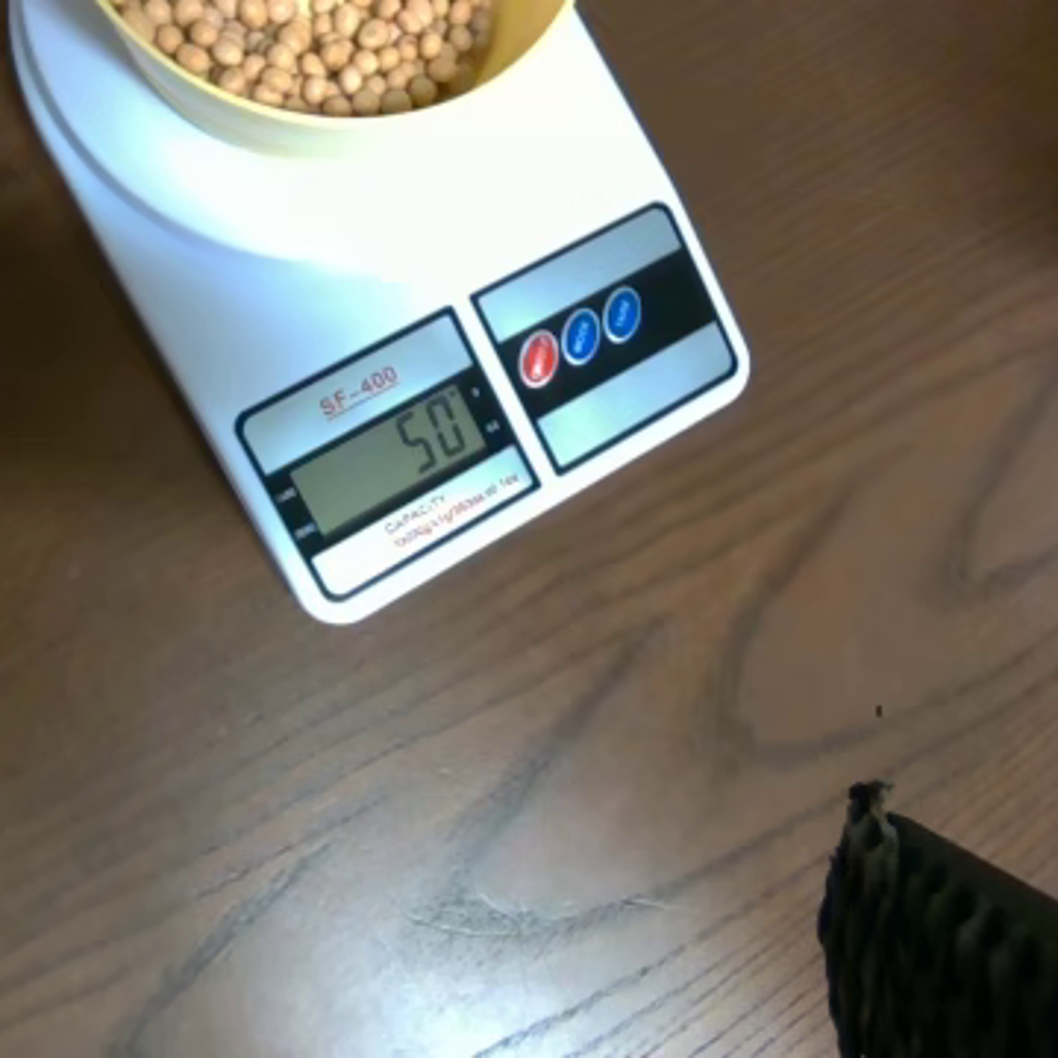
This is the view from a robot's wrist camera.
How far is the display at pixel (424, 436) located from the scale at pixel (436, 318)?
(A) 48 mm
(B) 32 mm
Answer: (B) 32 mm
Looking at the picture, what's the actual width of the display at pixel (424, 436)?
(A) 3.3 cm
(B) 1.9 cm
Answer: (B) 1.9 cm
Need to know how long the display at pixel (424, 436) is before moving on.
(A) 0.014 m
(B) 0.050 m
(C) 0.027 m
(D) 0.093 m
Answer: (B) 0.050 m
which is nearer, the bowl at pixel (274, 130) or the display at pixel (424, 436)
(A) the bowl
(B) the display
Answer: (A) the bowl
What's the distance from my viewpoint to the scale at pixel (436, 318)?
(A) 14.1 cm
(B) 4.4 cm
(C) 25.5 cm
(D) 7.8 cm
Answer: (C) 25.5 cm
